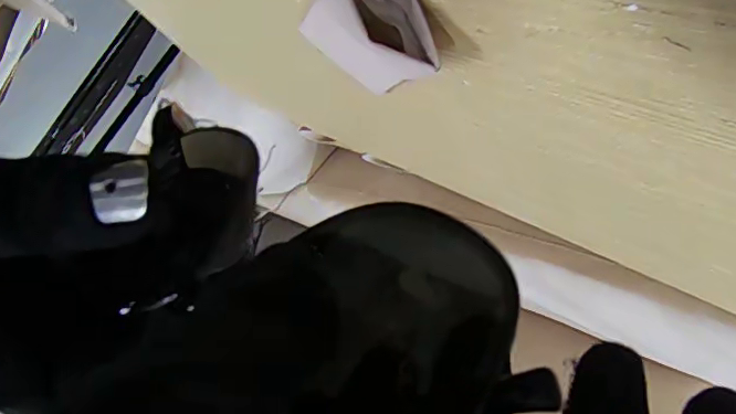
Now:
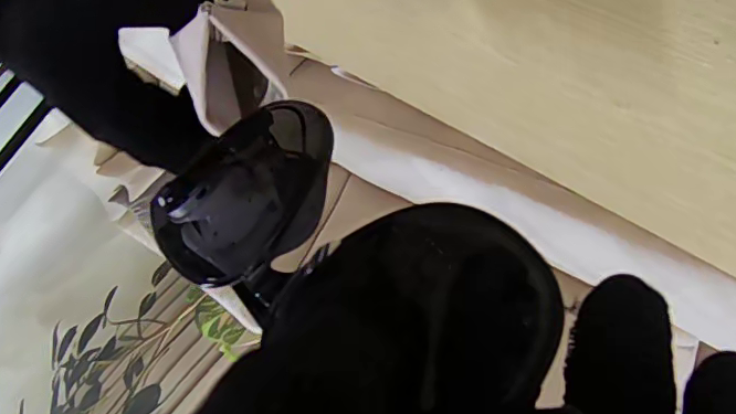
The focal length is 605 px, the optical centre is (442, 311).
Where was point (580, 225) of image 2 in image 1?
[619, 293]
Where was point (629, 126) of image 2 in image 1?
[660, 201]
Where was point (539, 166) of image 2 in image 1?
[573, 237]
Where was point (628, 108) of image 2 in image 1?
[658, 186]
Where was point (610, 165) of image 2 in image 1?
[645, 235]
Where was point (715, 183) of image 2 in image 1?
out of view
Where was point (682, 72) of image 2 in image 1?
[709, 153]
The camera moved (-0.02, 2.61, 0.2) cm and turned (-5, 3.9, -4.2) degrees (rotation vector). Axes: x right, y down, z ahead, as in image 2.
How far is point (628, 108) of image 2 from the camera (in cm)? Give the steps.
Same point in image 1: (658, 186)
Lens distortion: small
Without the rotation = (658, 186) rotated by (5, -3.9, 4.2) degrees = (627, 148)
Shift in y = 148 - 108 = 40 px
Pixels from centre = 148 - 311 = -163 px
Depth = (focal length · move down - pixels from centre · move ahead) / shift = (605 · 2.61 - (-163) · 0.2) / 40 = (1579.05 - (-32.6)) / 40 = 1611.65 / 40 = 40.3 cm
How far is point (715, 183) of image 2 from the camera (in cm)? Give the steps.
Same point in image 1: out of view, so can't triangulate
Estimated depth ≈ 40.8 cm
